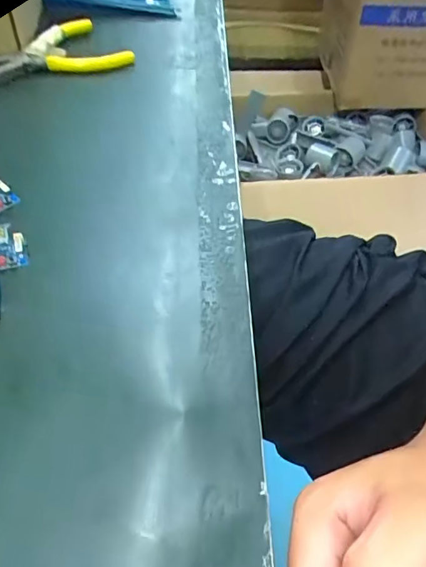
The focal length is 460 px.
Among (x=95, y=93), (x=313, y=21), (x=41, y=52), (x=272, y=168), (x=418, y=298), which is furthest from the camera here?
(x=313, y=21)

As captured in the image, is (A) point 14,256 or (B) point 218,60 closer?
(A) point 14,256

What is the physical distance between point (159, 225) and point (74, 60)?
9.36 inches

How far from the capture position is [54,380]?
0.744ft

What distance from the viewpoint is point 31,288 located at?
0.886 feet

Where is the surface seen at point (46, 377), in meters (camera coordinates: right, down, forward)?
(-0.082, 0.047, 0.227)

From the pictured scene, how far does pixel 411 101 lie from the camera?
1102mm

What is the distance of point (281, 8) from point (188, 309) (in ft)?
5.284

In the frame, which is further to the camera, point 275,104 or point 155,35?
point 275,104

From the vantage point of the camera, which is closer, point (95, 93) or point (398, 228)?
point (95, 93)

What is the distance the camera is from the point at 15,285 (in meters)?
0.268

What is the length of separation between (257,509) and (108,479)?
6.5cm

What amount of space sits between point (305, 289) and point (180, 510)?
19.0 cm

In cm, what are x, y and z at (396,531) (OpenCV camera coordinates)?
(6.7, 9.1, 15.8)

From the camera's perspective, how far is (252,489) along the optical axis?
18.7 cm

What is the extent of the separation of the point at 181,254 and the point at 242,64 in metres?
1.511

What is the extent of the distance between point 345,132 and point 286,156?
18.6 cm

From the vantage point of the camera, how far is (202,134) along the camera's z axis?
15.04 inches

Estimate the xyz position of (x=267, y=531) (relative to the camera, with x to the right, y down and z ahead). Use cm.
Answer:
(2.2, 10.0, 17.6)

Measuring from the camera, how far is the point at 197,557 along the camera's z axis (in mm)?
171

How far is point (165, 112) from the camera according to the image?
1.315 feet

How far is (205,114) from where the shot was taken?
40.2 cm

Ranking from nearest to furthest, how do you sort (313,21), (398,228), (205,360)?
(205,360) → (398,228) → (313,21)
